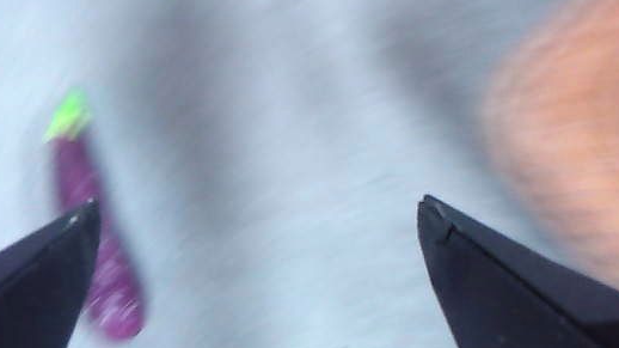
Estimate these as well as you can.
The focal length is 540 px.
What's the approach distance from the fingertips to the green cap at (71, 117)?
27.0 centimetres
Operator check: the green cap at (71, 117) left or right of TCP?
Left
